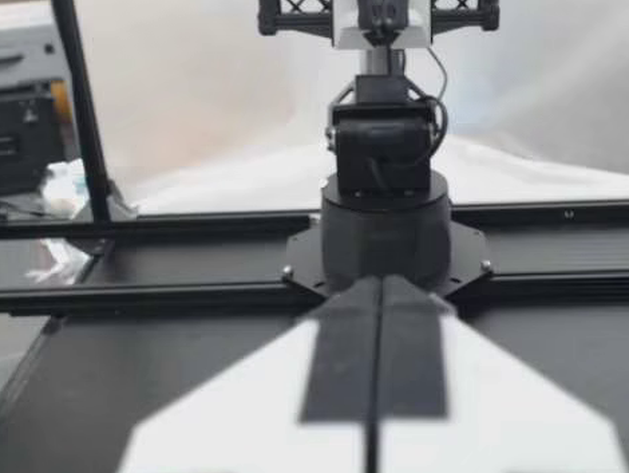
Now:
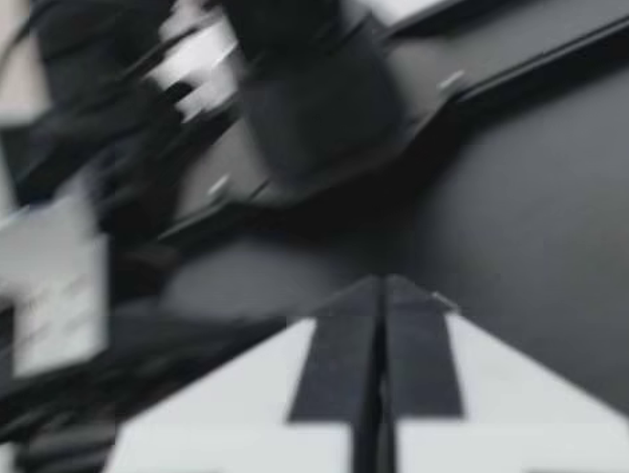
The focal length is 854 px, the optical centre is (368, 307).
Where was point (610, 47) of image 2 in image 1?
[611, 286]
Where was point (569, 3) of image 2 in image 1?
[592, 243]
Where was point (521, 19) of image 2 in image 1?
[552, 240]
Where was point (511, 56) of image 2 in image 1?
[537, 264]
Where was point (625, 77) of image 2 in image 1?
[615, 311]
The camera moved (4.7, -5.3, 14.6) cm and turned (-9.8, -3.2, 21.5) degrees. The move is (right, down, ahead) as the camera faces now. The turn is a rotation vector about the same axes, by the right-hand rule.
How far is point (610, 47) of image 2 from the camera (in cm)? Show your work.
Match in image 1: (611, 286)
Lens distortion: small
With the camera's turn undone = (611, 286) rotated by (9.8, 3.2, -21.5) degrees = (616, 38)
Disparity in y = 38 - 47 = -9 px, too small to triangulate
Depth by eye ≈ 62.8 cm
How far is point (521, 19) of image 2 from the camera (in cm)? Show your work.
Match in image 1: (552, 240)
Lens distortion: small
With the camera's turn undone = (552, 240) rotated by (9.8, 3.2, -21.5) degrees = (542, 15)
Disparity in x = 542 - 521 = 21 px
Pixels from centre = 542 - 368 = 174 px
Depth = (focal length * move right - pixels from centre * move ahead) / disparity = (854 * 4.7 - 174 * 14.6) / 21 = (4013.8 - 2540.4) / 21 = 1473.4 / 21 = 70.2 cm
